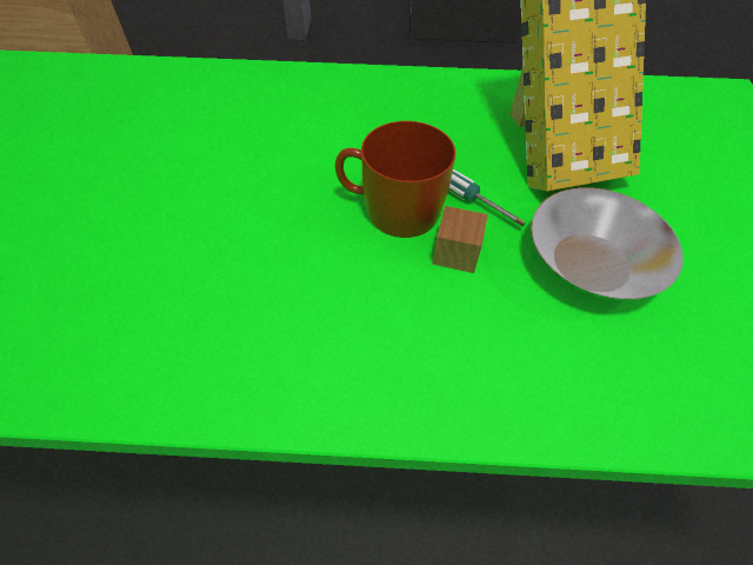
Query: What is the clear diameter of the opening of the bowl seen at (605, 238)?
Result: Roughly 148 mm.
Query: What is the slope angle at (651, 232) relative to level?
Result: Roughly 51 deg.
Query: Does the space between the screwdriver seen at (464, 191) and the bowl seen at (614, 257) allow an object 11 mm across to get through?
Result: Yep.
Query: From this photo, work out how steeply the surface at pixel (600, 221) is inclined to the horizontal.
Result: Roughly 44 deg.
